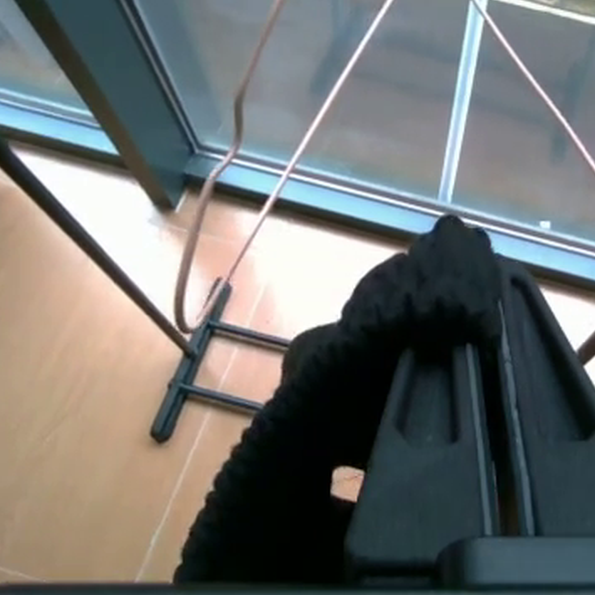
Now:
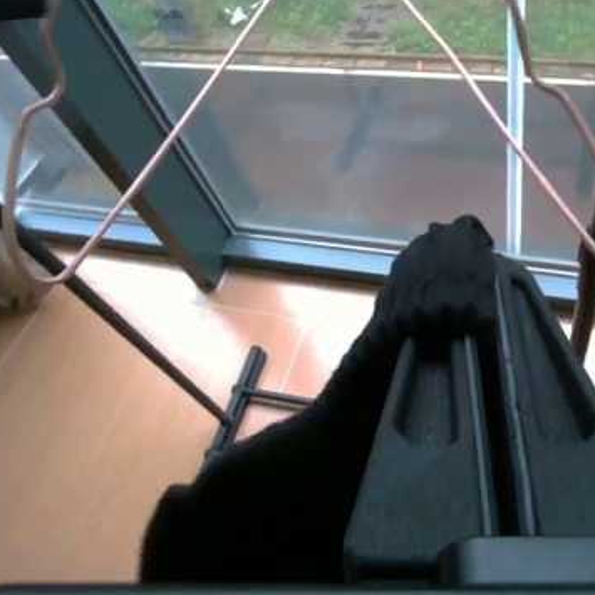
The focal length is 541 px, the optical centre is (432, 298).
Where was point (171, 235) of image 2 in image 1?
[131, 145]
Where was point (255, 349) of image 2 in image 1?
[221, 282]
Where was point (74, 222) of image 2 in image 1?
[2, 109]
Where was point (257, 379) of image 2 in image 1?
[221, 312]
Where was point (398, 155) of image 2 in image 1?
[396, 104]
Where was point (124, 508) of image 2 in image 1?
[80, 432]
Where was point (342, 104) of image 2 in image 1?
[349, 45]
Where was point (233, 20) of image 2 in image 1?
out of view
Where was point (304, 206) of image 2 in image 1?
[280, 136]
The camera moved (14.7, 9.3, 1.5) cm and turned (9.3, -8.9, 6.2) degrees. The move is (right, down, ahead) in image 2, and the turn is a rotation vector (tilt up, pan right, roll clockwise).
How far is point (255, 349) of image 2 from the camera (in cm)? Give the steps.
In image 1: (221, 282)
Lens distortion: small
With the camera's turn undone = (221, 282) rotated by (-9.3, 8.9, -6.2) degrees = (315, 387)
Shift in x = 315 - 255 = 60 px
Pixels from centre = 315 - 432 = -117 px
Depth = (focal length * move right - pixels from centre * move ahead) / shift = (541 * 14.7 - (-117) * 1.5) / 60 = (7952.7 - (-175.5)) / 60 = 8128.2 / 60 = 135.5 cm
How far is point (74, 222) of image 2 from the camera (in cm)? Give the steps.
In image 1: (2, 109)
Lens distortion: too large to triangulate
Depth by eye: about 165.5 cm
